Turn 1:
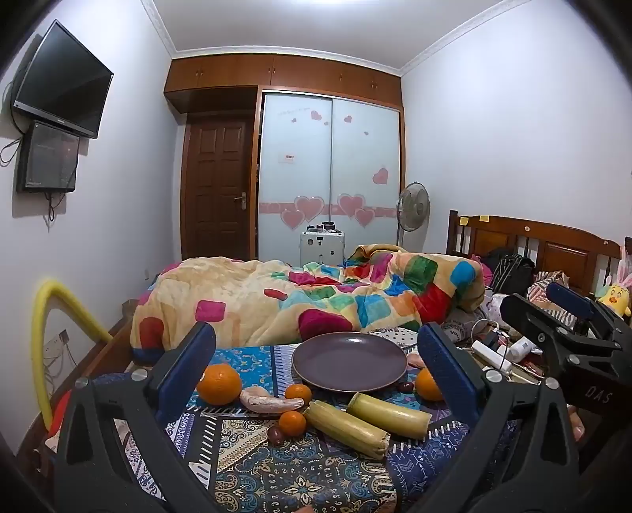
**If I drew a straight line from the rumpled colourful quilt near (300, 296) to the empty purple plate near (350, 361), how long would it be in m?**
The real-world distance between the rumpled colourful quilt near (300, 296) and the empty purple plate near (350, 361) is approximately 0.360 meters.

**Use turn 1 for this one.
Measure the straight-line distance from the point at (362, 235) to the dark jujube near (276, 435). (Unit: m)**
The distance from the point at (362, 235) to the dark jujube near (276, 435) is 2.276 meters.

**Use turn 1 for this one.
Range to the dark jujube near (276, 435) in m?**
The dark jujube near (276, 435) appears at a camera distance of 0.219 meters.

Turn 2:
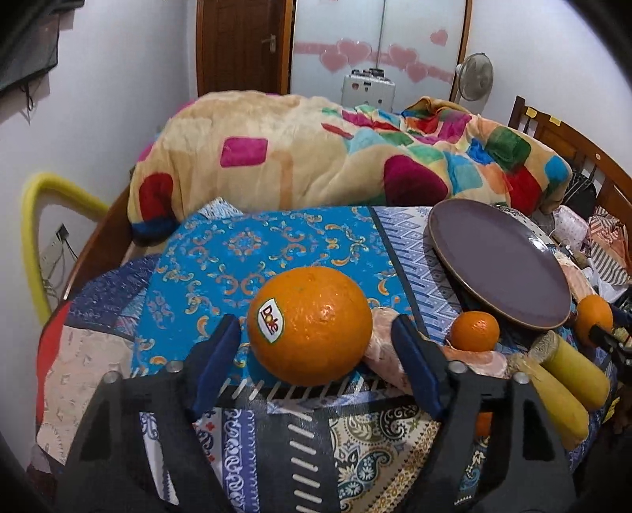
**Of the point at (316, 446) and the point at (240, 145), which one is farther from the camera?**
Out of the point at (240, 145) and the point at (316, 446), the one further from the camera is the point at (240, 145).

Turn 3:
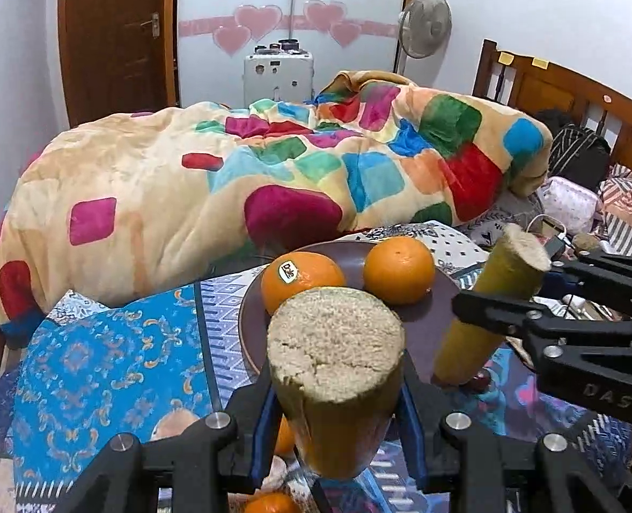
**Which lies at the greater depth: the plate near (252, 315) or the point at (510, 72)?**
Of the plate near (252, 315) and the point at (510, 72), the more remote from the camera is the point at (510, 72).

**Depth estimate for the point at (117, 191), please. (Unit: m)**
The point at (117, 191) appears at a camera distance of 0.491 meters.

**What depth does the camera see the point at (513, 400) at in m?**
The point at (513, 400) lies at roughly 0.210 meters from the camera.

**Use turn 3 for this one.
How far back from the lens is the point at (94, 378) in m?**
Looking through the camera, the point at (94, 378) is about 0.222 meters away.

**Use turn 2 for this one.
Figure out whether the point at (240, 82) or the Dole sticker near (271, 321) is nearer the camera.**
In the depth comparison of the Dole sticker near (271, 321) and the point at (240, 82), the closer one is the Dole sticker near (271, 321).

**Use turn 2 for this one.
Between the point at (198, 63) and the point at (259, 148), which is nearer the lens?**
From the camera's viewpoint, the closer of the point at (259, 148) and the point at (198, 63) is the point at (259, 148).

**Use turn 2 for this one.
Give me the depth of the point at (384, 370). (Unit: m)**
By my estimate, the point at (384, 370) is 0.117 meters from the camera.

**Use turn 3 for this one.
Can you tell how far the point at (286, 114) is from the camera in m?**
Along the camera's viewing axis, the point at (286, 114) is 0.971 meters out.

